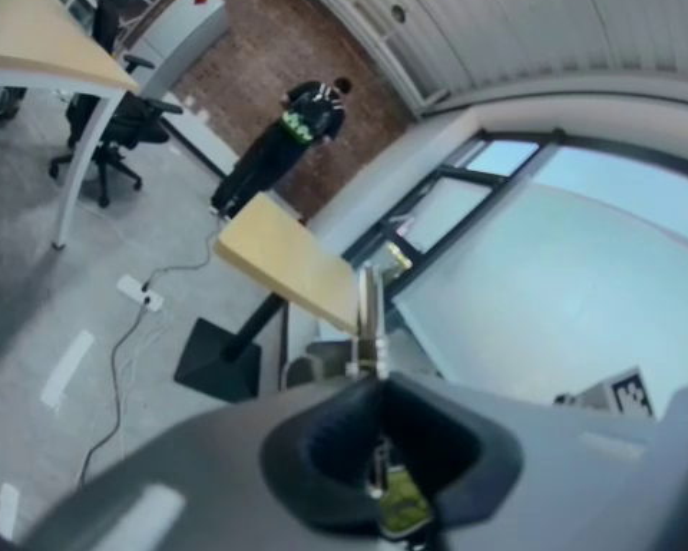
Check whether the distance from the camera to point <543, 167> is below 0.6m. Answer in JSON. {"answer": false}
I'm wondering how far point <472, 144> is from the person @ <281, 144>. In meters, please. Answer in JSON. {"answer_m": 1.94}
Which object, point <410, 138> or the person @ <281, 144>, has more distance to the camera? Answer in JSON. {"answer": "point <410, 138>"}
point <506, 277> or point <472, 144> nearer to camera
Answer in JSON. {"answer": "point <506, 277>"}
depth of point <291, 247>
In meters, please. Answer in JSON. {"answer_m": 0.77}
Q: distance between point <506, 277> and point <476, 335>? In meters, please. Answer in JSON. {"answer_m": 0.35}
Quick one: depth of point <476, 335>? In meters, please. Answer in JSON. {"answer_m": 0.92}
